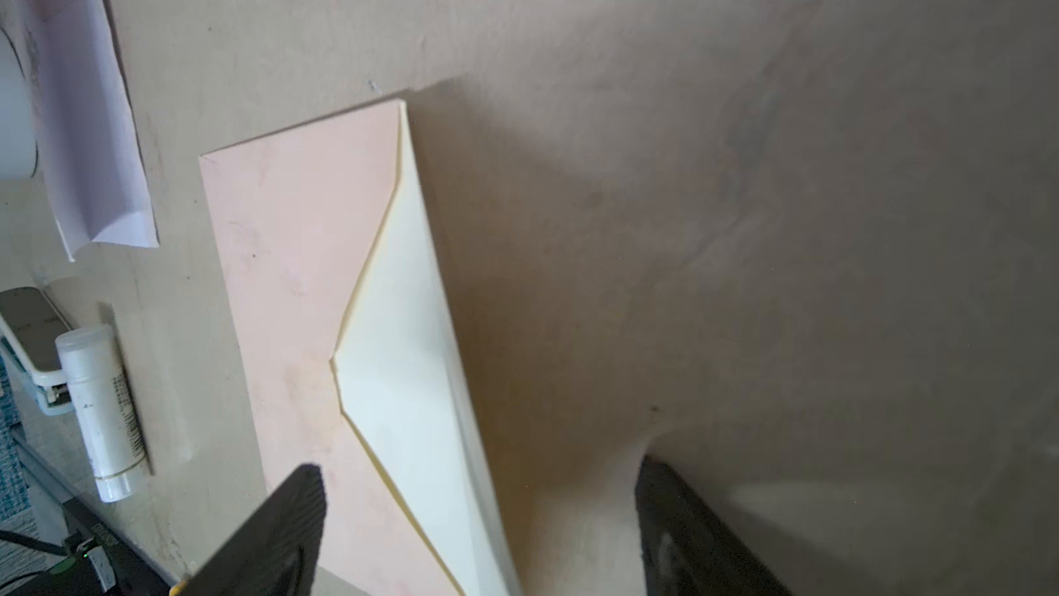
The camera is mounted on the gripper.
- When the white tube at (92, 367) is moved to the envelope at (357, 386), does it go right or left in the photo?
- right
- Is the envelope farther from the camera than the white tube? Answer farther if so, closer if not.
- closer
